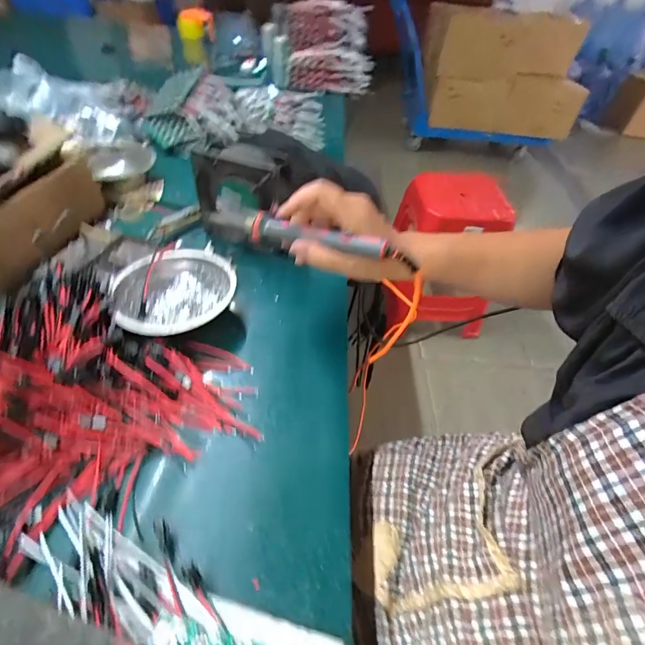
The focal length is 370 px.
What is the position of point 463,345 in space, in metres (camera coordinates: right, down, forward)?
(0.477, 0.077, 1.258)

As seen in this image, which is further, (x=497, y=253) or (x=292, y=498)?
(x=497, y=253)

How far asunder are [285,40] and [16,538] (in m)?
1.350

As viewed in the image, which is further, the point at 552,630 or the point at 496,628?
the point at 496,628

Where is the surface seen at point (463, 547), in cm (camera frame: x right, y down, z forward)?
(11.0, 17.5, 29.1)

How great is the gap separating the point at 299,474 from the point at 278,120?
0.721m

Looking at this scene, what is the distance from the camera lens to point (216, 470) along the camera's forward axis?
30.3 cm

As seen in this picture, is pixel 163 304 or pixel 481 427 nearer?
pixel 163 304

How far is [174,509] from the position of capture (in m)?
0.276

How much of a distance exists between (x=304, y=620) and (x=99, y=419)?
8.41 inches

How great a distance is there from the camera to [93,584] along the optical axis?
9.23 inches

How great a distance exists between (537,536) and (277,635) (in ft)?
0.569

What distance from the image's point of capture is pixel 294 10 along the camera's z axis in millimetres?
1061

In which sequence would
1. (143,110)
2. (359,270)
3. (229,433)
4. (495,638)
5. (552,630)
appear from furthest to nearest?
(143,110)
(359,270)
(229,433)
(495,638)
(552,630)

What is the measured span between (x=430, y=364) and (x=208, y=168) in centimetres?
102.1

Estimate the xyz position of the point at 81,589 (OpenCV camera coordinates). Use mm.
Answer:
(-150, 166, 232)

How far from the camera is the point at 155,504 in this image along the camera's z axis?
0.278 m

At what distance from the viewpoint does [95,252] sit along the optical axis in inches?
18.45

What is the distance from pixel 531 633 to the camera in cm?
23.4

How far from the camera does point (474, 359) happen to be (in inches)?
49.69

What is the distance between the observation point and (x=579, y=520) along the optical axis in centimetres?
19.3

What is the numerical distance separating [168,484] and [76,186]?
428 mm

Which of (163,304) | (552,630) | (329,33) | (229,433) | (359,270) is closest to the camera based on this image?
(552,630)
